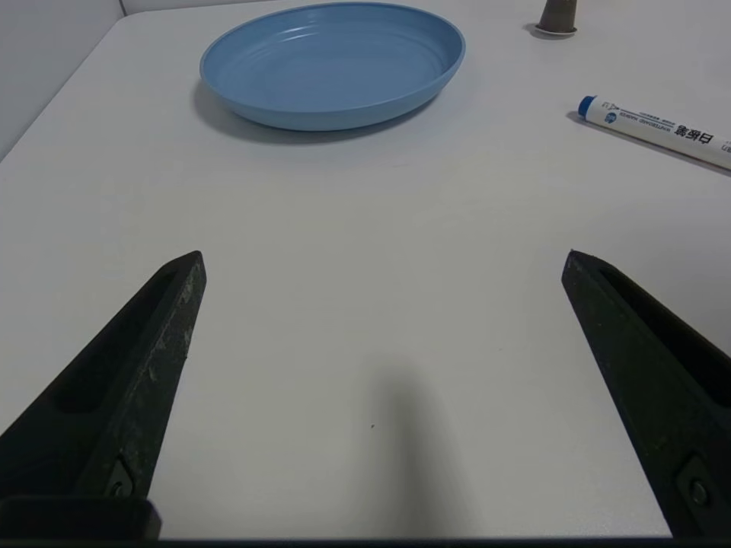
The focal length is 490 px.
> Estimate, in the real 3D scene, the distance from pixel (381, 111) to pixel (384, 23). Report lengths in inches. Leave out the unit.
6.2
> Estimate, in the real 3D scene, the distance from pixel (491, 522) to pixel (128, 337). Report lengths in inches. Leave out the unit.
5.1
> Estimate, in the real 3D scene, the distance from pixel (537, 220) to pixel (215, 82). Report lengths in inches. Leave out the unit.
9.9
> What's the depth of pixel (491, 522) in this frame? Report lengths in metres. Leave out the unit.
0.160
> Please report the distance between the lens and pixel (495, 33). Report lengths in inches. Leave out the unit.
17.5
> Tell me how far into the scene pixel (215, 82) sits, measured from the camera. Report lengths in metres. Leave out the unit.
0.360
